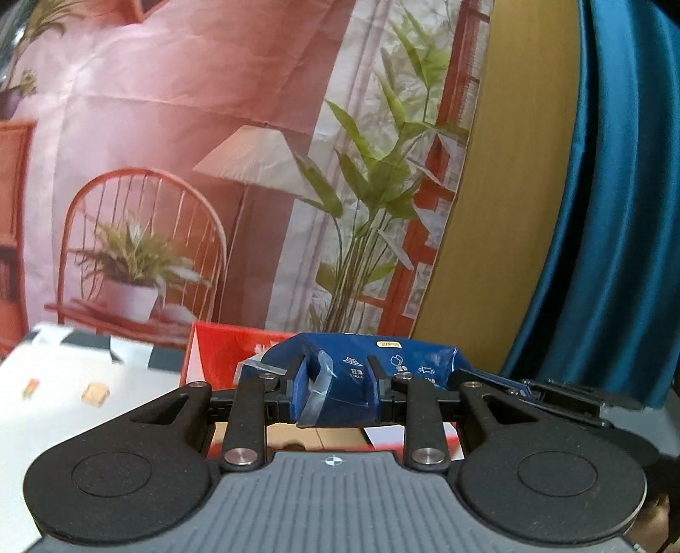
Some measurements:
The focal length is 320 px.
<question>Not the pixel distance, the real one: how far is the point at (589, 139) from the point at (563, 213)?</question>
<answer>~22.5 cm</answer>
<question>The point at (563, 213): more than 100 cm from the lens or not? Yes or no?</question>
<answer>no</answer>
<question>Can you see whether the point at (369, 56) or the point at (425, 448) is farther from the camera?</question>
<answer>the point at (369, 56)</answer>
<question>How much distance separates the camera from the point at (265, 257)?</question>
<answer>~66.1 cm</answer>
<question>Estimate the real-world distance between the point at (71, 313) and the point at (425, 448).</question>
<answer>~80.8 cm</answer>
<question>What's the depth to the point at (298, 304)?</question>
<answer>~71.8 cm</answer>
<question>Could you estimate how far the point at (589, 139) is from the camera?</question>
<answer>~54.6 cm</answer>
